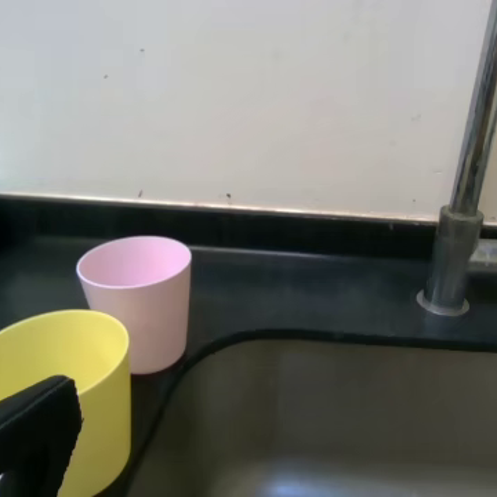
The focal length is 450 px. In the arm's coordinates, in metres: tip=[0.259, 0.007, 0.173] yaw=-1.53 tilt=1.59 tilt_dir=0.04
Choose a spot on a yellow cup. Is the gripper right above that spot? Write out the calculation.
Yellow cup: pixel (68, 343)
Going straight down, the gripper lands: below the image
Gap right in the image: about -0.135 m
Gap up in the image: about 0.138 m
Image right, in the arm's axes = (cos(yaw), sin(yaw)) = (cos(-1.53), sin(-1.53)) = (0.041, -0.999)
Image up, in the arm's axes = (-sin(yaw), cos(yaw)) = (0.999, 0.041)
Move = gap right * image right + gap up * image up = -0.135 * (0.041, -0.999) + 0.138 * (0.999, 0.041) = (0.132, 0.141) m
Goal = tip + move = (0.259, 0.007) + (0.132, 0.141) = (0.391, 0.148) m
Length of the move = sqrt(0.132^2 + 0.141^2) = 0.193 m
Lined up (within 0.02 m)? 0.193 >= 0.02, so no
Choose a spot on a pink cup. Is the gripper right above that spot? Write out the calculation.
Pink cup: pixel (135, 269)
Going straight down, the gripper lands: below the image
Gap right in the image: about -0.124 m
Gap up in the image: about 0.223 m
Image right, in the arm's axes = (cos(yaw), sin(yaw)) = (cos(-1.53), sin(-1.53)) = (0.041, -0.999)
Image up, in the arm's axes = (-sin(yaw), cos(yaw)) = (0.999, 0.041)
Move = gap right * image right + gap up * image up = -0.124 * (0.041, -0.999) + 0.223 * (0.999, 0.041) = (0.218, 0.133) m
Goal = tip + move = (0.259, 0.007) + (0.218, 0.133) = (0.477, 0.140) m
Length of the move = sqrt(0.218^2 + 0.133^2) = 0.255 m
Lined up (within 0.02 m)? 0.255 >= 0.02, so no
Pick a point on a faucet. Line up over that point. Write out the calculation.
Faucet: pixel (467, 254)
Going straight down, the gripper lands: below the image
Gap right in the image: about 0.145 m
Gap up in the image: about 0.281 m
Image right, in the arm's axes = (cos(yaw), sin(yaw)) = (cos(-1.53), sin(-1.53)) = (0.041, -0.999)
Image up, in the arm's axes = (-sin(yaw), cos(yaw)) = (0.999, 0.041)
Move = gap right * image right + gap up * image up = 0.145 * (0.041, -0.999) + 0.281 * (0.999, 0.041) = (0.287, -0.133) m
Goal = tip + move = (0.259, 0.007) + (0.287, -0.133) = (0.546, -0.126) m
Length of the move = sqrt(0.287^2 + (-0.133)^2) = 0.316 m
Lined up already (within 0.02 m)? 0.316 >= 0.02, so no
